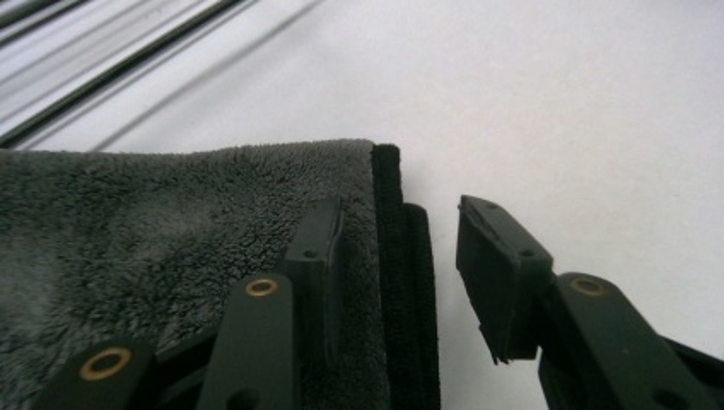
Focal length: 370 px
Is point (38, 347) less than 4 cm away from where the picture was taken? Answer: no
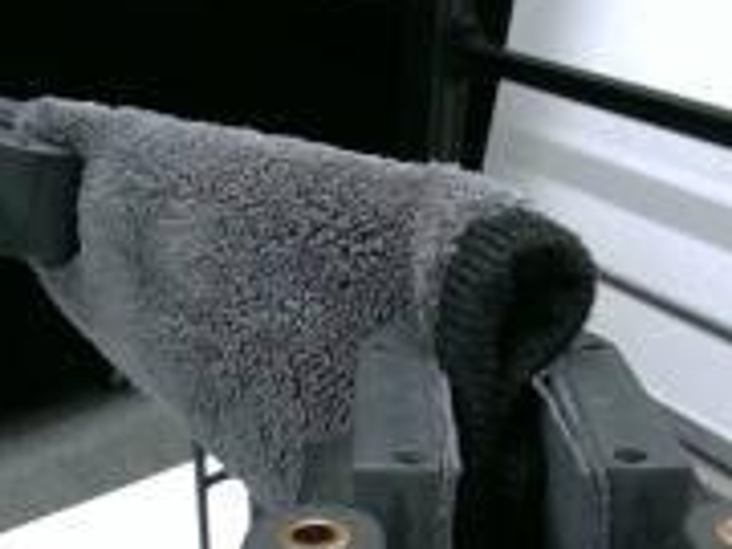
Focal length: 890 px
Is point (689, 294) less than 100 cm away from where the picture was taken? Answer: no
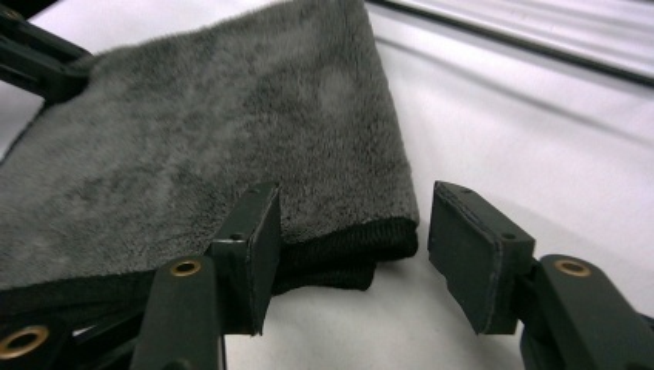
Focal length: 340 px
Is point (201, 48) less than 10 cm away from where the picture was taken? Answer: no
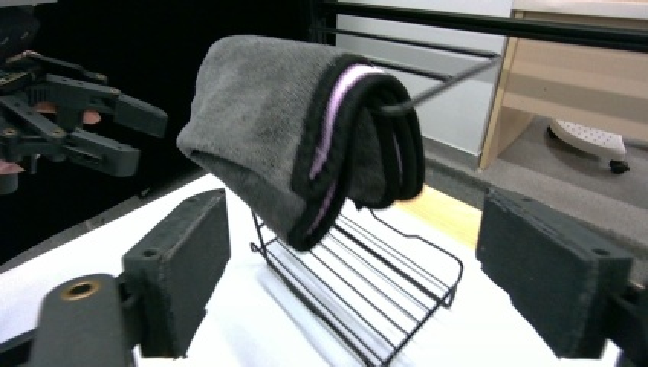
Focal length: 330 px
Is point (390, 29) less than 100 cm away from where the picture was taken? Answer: no
